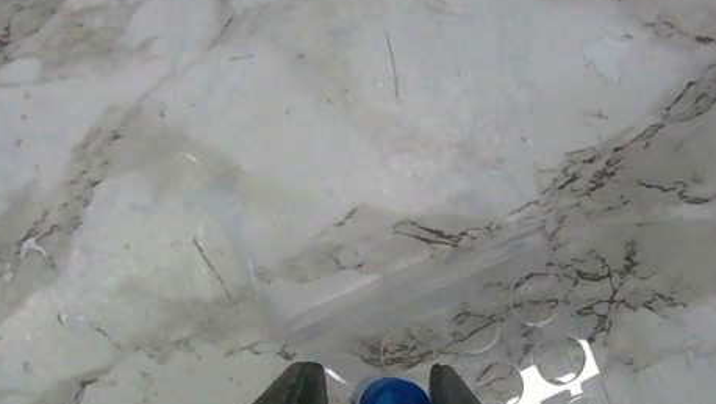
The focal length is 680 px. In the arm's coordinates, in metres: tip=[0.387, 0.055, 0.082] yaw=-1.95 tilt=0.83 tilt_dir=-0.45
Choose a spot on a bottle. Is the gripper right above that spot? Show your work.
Bottle: at (388, 403)
Going straight down, the gripper lands at: (369, 344)
Gap right in the picture ≈ 0.002 m
Gap up in the picture ≈ -0.003 m
Picture right, in the arm's axes = (cos(yaw), sin(yaw)) = (cos(-1.95), sin(-1.95)) = (-0.370, -0.929)
Picture up, in the arm's axes = (-sin(yaw), cos(yaw)) = (0.929, -0.370)
Move = gap right × picture right + gap up × picture up = 0.002 × (-0.370, -0.929) + (-0.003) × (0.929, -0.370) = (-0.004, -0.001) m
New position = tip + move = (0.387, 0.055) + (-0.004, -0.001) = (0.383, 0.054) m
Distance to move = √((-0.004)² + (-0.001)²) = 0.004 m
Lined up (within 0.02 m)? 0.004 < 0.02, so yes
